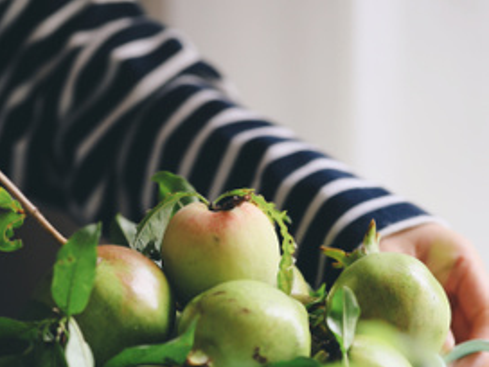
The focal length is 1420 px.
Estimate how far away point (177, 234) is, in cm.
85.6
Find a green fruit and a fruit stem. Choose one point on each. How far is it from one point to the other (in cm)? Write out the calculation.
Green fruit: pixel (121, 303), depth: about 81.9 cm
Fruit stem: pixel (29, 205), depth: about 87.5 cm
Gap across the image: about 8.6 cm
Depth gap = 87.5 - 81.9 = 5.6 cm
Distance = sqrt(gap across the image^2 + depth gap^2) = sqrt(8.6^2 + 5.6^2) = 10.3 cm
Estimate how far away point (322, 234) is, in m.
1.097
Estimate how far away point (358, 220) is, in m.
1.071
